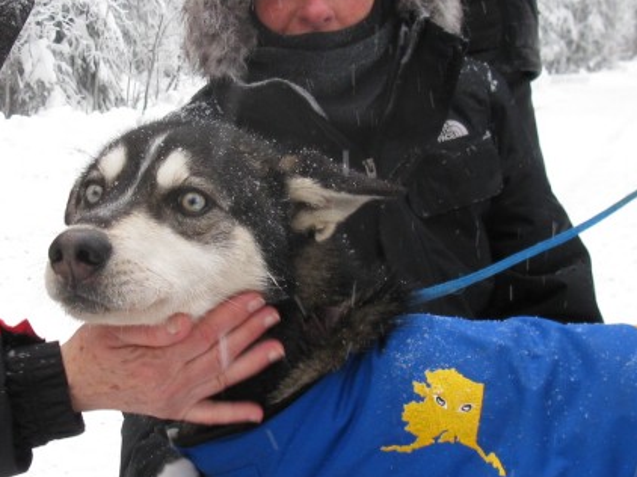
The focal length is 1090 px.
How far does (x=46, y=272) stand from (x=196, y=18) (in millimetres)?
1330

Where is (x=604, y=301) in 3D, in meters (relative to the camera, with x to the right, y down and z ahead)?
(1.85, 0.41, 7.19)

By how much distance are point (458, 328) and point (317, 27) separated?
3.88ft

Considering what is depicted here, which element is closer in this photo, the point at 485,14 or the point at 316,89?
the point at 316,89

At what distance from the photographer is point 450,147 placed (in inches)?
120

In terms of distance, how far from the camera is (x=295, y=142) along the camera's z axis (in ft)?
10.1

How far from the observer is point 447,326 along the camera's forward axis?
2.31 meters

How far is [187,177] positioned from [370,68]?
0.88m

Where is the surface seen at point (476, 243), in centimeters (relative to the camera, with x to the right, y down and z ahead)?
(44, 1, 312)

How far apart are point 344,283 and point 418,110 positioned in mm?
840

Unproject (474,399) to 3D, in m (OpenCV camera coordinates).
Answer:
(0.30, 0.31, 2.13)

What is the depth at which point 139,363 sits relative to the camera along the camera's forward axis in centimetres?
203

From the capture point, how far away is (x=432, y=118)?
3.05 meters

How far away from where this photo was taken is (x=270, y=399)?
2.24 m

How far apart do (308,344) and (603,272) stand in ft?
19.7

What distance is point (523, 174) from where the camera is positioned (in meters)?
3.26

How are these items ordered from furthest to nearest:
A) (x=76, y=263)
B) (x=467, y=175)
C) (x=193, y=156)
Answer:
(x=467, y=175) > (x=193, y=156) > (x=76, y=263)

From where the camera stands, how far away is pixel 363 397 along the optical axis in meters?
2.16

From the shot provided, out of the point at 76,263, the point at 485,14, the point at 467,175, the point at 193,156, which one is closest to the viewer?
the point at 76,263

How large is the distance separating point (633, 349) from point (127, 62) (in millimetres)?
15731

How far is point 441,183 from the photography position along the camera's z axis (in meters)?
3.04

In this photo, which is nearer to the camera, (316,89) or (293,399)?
(293,399)
